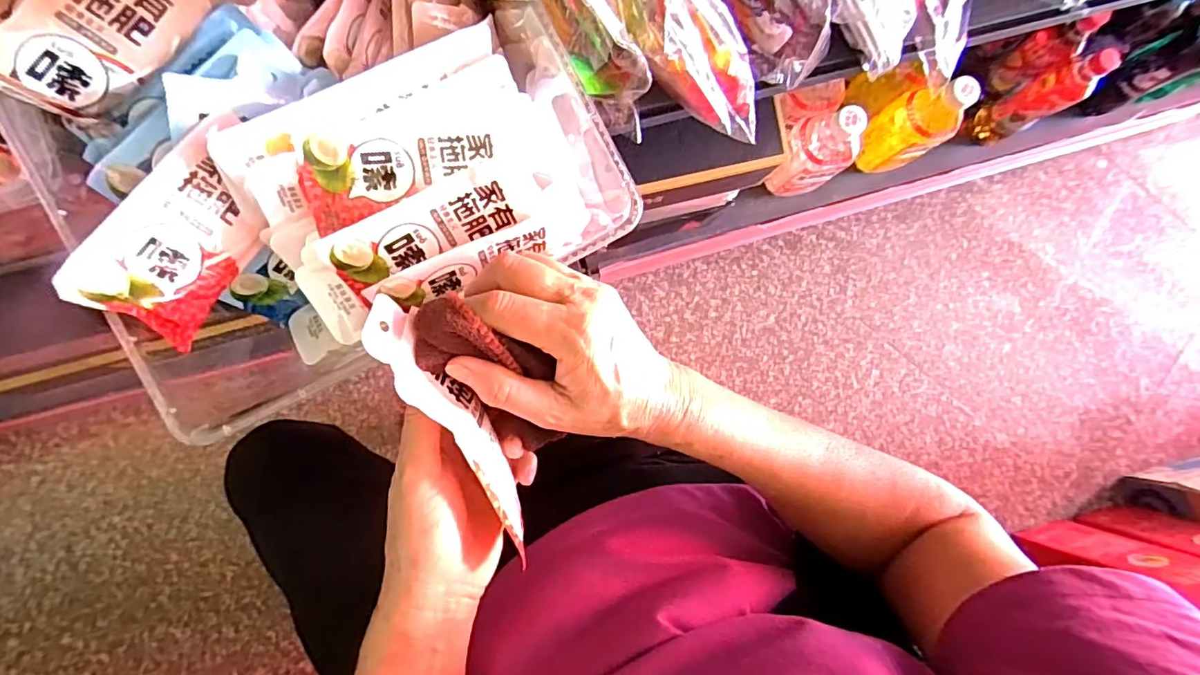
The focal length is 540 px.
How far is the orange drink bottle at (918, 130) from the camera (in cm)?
79.4
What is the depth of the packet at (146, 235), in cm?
32.3
